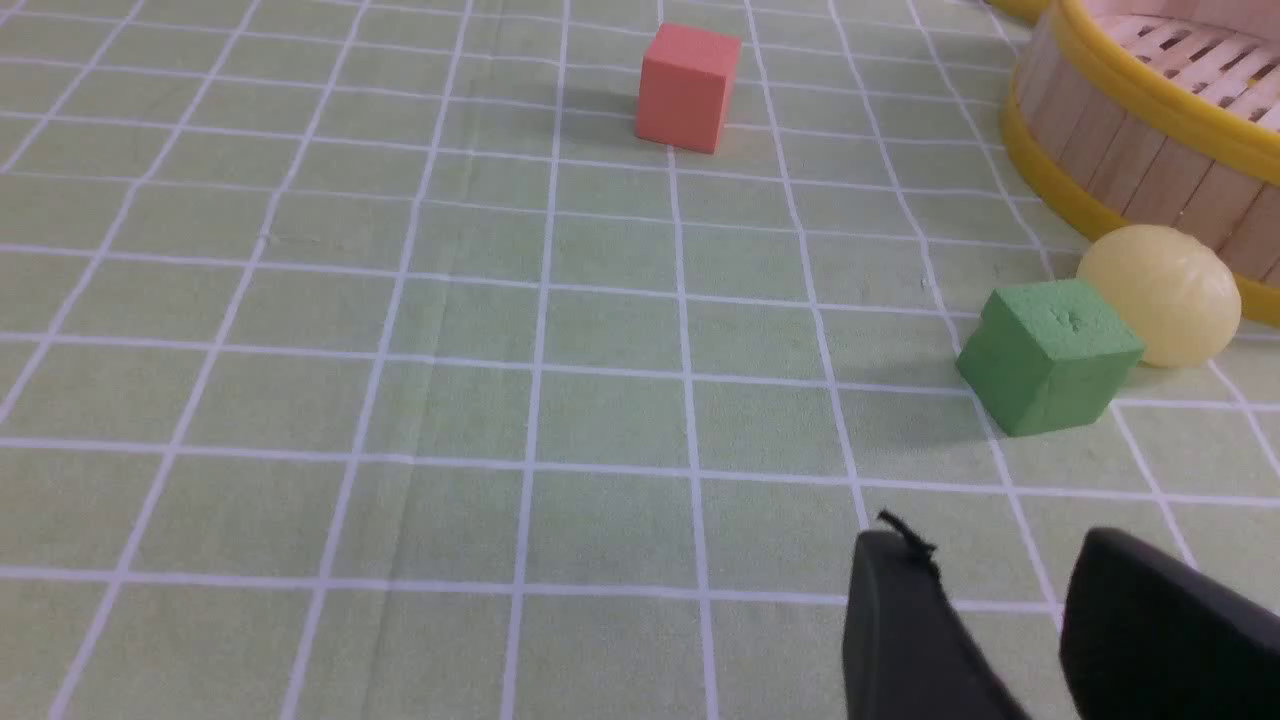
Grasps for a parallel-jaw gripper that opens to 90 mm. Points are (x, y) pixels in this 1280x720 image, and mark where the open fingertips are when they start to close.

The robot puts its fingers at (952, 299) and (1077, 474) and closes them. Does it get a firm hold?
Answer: Yes

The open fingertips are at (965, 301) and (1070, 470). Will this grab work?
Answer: Yes

